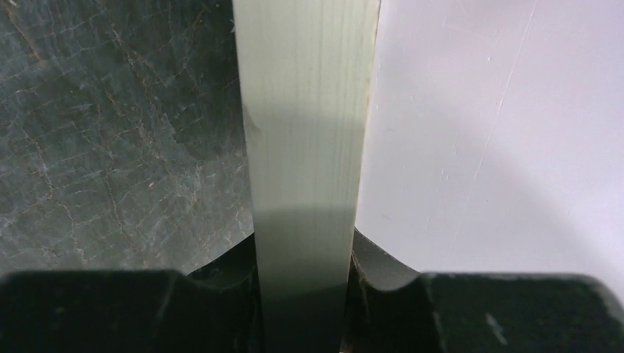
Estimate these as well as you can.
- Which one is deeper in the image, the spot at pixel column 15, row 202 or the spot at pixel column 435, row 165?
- the spot at pixel column 435, row 165
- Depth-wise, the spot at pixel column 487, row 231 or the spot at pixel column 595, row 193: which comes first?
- the spot at pixel column 595, row 193
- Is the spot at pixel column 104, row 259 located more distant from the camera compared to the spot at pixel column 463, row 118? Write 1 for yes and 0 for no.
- 0
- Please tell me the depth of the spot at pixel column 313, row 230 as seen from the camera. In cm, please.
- ~7.6 cm
